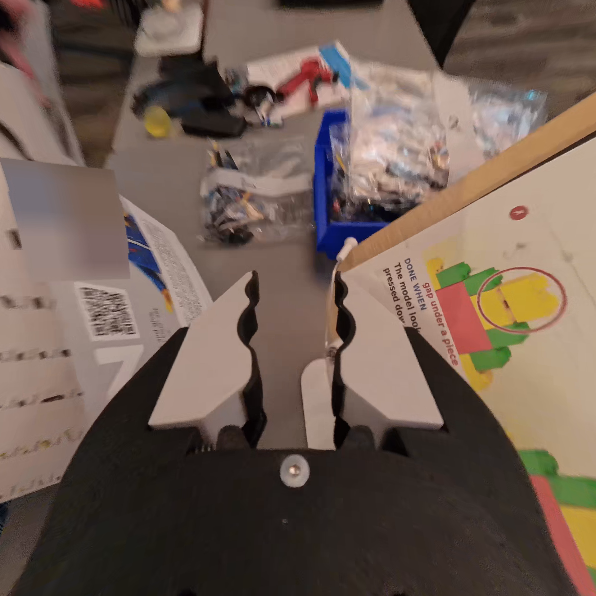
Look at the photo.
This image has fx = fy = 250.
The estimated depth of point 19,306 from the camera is 149 millimetres.
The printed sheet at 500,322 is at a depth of 115 millimetres.
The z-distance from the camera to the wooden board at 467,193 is 139 millimetres.
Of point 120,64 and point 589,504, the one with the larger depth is point 120,64.
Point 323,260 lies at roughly 398 millimetres from the camera.
